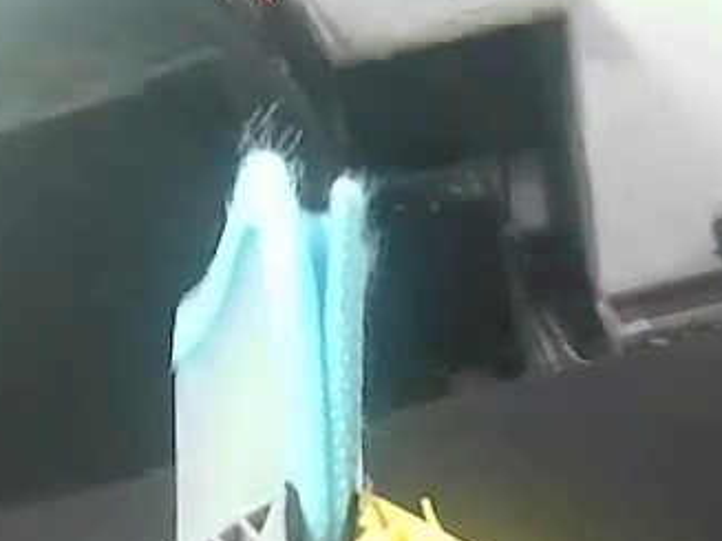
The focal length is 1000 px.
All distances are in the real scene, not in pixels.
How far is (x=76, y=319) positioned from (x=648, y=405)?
44.9 centimetres

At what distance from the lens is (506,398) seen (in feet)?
1.993

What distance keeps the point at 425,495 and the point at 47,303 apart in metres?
0.381

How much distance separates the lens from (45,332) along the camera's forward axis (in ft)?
2.595

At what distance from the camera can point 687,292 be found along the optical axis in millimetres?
1890

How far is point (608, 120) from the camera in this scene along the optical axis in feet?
5.890

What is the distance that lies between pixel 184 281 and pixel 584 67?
1.166 metres

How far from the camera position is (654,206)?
6.070 ft

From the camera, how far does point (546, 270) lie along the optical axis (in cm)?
178.8

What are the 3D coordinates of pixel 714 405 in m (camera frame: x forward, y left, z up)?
(0.547, -0.196, -0.074)

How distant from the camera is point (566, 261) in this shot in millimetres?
1774

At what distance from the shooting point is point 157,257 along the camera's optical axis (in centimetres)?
78.5

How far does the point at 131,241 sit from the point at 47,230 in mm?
60

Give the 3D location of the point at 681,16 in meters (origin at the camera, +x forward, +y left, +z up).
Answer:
(1.704, -0.539, 0.426)
